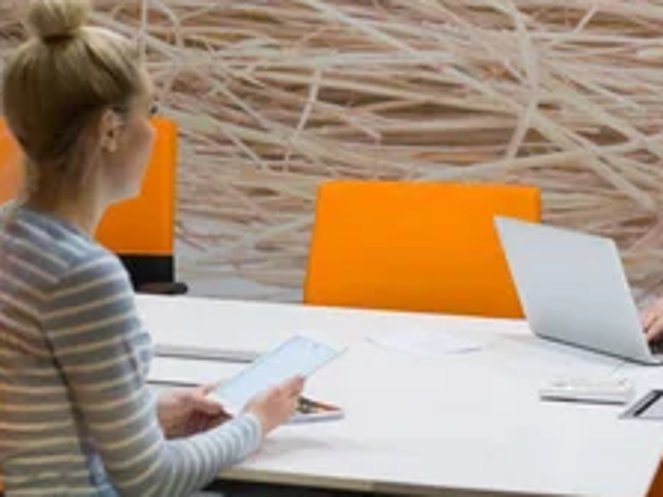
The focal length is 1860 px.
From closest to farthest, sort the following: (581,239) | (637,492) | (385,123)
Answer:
1. (637,492)
2. (581,239)
3. (385,123)

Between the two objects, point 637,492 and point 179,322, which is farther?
point 179,322

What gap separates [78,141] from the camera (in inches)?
85.6

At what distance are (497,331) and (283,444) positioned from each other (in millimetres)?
1029

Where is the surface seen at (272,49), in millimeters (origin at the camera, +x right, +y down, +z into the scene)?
(-91, -303, 2825)

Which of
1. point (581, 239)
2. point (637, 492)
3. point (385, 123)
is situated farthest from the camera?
point (385, 123)

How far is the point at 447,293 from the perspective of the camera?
12.4 feet

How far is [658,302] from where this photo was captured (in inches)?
126

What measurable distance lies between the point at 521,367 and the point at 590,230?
17.0 inches

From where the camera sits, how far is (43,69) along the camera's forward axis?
2.13 m

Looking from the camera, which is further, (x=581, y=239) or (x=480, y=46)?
(x=480, y=46)

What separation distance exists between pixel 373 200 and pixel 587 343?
2.43 feet

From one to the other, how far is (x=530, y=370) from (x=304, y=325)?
1.88 feet

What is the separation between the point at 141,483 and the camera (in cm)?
217

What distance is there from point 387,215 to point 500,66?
52 centimetres

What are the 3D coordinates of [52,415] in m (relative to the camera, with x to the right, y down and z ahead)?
(-0.32, 0.19, 2.17)

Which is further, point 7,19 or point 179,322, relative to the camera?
point 179,322

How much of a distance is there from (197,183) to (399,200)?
2.94 ft

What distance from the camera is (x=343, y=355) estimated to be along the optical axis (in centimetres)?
317

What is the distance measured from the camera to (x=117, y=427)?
2186 mm

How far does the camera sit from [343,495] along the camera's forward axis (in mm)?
2224

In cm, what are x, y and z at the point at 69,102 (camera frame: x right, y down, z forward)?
(-31, -17, 217)

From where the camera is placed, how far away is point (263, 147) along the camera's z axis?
3.24 m
